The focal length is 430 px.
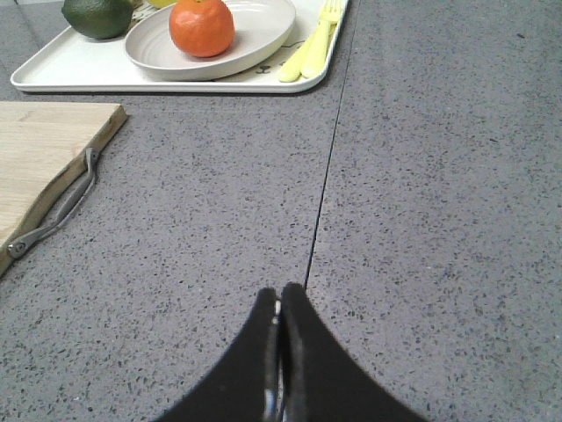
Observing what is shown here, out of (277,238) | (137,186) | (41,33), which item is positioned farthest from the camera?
(41,33)

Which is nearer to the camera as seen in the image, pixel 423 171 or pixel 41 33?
pixel 423 171

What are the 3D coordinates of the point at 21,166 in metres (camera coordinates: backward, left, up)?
(-0.379, 0.223, 0.030)

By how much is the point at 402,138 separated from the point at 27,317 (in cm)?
30.5

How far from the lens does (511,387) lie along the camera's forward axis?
0.706 ft

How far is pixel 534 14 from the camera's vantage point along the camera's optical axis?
0.474m

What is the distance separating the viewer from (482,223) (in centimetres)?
28.7

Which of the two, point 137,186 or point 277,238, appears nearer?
point 277,238

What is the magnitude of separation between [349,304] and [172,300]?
0.369 ft

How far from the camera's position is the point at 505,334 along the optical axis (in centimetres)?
23.4

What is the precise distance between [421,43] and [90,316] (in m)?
0.408

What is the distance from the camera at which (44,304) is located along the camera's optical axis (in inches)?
11.47

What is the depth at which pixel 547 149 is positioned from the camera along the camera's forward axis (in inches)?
12.85

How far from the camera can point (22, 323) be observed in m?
0.284

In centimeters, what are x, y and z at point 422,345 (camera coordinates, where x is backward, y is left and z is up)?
(-23.6, -7.8, -7.8)

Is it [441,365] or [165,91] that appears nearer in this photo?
[441,365]

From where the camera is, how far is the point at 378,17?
522 mm

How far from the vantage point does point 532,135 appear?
1.114 ft

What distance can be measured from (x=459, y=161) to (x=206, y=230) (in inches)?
7.81

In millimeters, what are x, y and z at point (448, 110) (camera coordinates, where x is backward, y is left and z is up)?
(-377, -147, 78)

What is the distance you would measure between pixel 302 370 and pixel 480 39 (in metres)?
0.474

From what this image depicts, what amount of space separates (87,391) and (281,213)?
0.540 feet

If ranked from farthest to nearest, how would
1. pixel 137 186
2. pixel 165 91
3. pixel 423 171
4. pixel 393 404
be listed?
pixel 165 91
pixel 137 186
pixel 423 171
pixel 393 404
